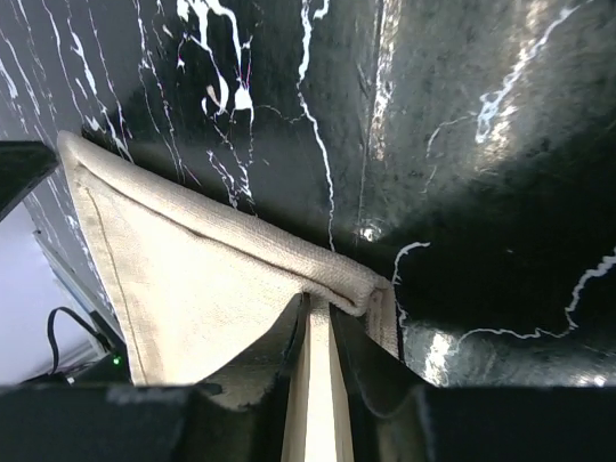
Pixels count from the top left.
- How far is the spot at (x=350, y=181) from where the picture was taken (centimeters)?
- 12.1 cm
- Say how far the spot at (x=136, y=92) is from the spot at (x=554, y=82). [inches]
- 6.7 in
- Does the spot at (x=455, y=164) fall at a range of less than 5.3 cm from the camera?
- No
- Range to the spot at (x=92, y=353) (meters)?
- 0.916 m
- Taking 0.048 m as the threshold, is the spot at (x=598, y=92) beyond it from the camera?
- Yes
